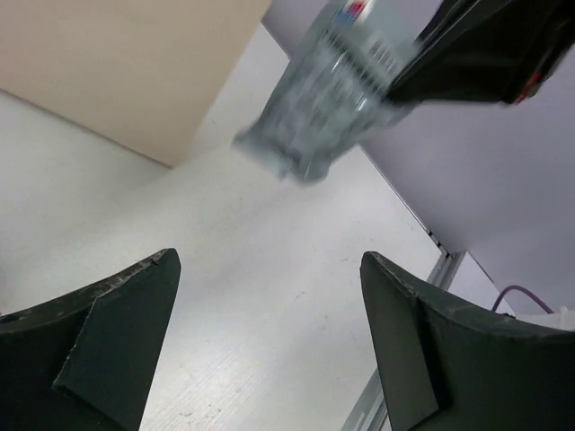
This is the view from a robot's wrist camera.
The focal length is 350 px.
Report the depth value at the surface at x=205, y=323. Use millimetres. 405 millimetres
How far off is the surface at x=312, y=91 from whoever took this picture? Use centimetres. 18.5 centimetres
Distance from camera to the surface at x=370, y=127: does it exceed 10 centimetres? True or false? True
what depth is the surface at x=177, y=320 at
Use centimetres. 39.0 centimetres
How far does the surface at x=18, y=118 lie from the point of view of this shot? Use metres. 0.388 metres
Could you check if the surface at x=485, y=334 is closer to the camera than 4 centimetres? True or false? False
